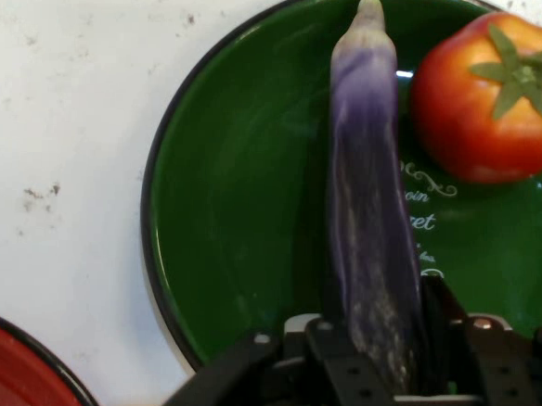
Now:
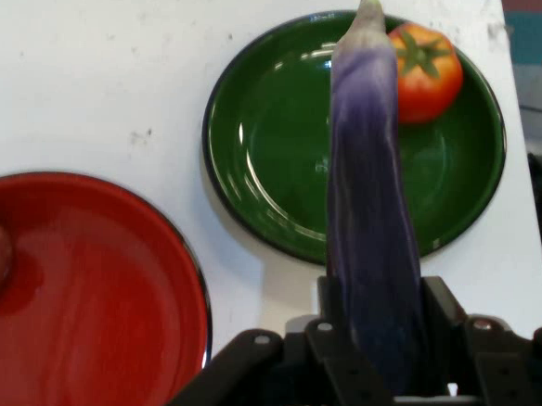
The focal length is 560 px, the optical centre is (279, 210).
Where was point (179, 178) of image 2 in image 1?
[105, 270]
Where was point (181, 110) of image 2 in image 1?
[109, 149]
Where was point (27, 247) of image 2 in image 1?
out of view
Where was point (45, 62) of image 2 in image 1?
out of view
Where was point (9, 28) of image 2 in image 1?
out of view
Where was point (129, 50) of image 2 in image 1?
[22, 42]
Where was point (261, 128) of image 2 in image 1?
[242, 182]
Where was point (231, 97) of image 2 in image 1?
[192, 134]
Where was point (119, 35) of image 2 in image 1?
[6, 16]
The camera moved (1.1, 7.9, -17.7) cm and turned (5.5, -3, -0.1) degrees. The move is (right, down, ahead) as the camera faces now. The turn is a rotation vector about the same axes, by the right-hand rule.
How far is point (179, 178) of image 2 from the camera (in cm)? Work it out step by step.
Match in image 1: (105, 270)
Lens distortion: small
With the camera's turn undone = (105, 270) rotated by (-5.5, 3, 0.1) degrees = (134, 324)
Parallax in y = 324 - 178 = 146 px
Pixels from centre = 324 - 210 = 114 px
Depth = (focal length · move down - pixels from centre · move ahead) / parallax = (560 · 7.9 - 114 · (-17.7)) / 146 = (4424 - (-2017.8)) / 146 = 6441.8 / 146 = 44.1 cm
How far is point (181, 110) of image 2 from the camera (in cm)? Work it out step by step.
Match in image 1: (109, 149)
Lens distortion: small
With the camera's turn undone = (109, 149) rotated by (-5.5, 3, 0.1) degrees = (142, 203)
Parallax in y = 203 - 110 = 93 px
Pixels from centre = 203 - 210 = -7 px
Depth = (focal length · move down - pixels from centre · move ahead) / parallax = (560 · 7.9 - (-7) · (-17.7)) / 93 = (4424 - 123.9) / 93 = 4300.1 / 93 = 46.2 cm
